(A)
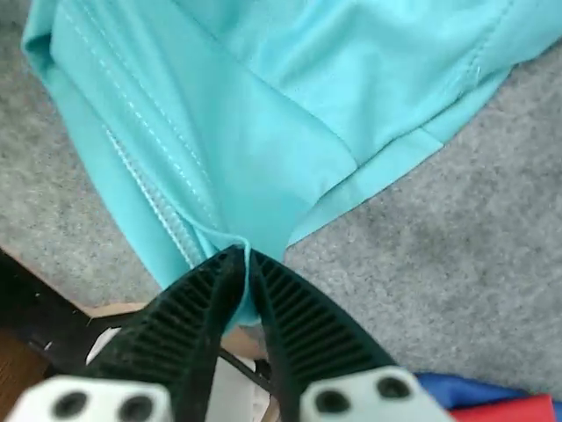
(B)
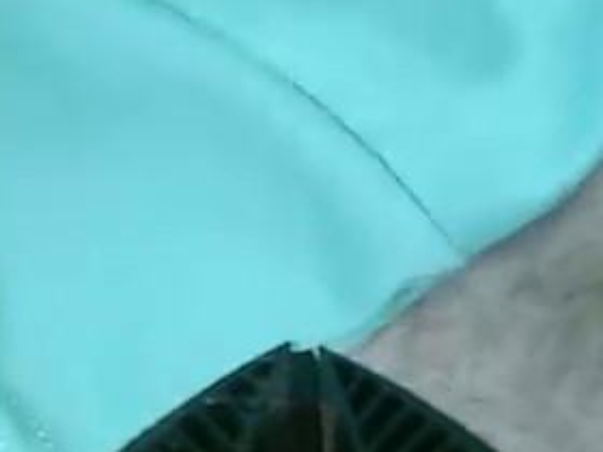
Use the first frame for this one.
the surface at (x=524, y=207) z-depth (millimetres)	184
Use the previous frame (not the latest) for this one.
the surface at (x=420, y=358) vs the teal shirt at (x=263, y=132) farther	surface at (x=420, y=358)
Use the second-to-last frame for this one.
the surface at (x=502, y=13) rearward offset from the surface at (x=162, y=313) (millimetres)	48
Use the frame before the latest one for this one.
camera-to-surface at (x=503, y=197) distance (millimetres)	182
